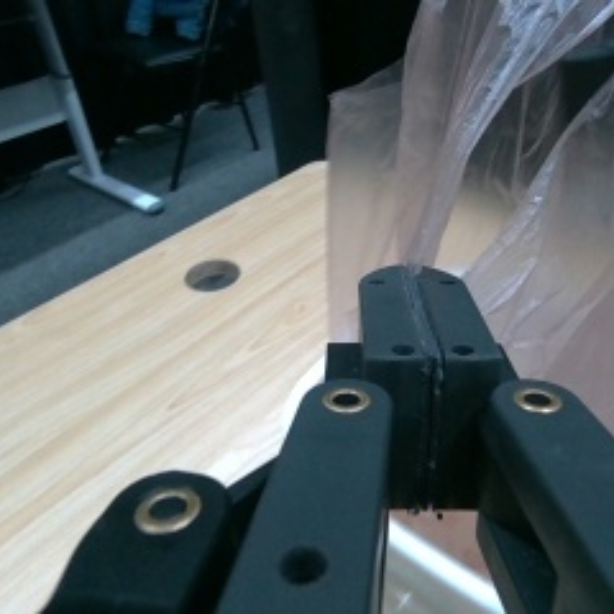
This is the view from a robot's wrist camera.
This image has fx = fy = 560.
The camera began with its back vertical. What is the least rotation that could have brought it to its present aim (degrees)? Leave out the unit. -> 39
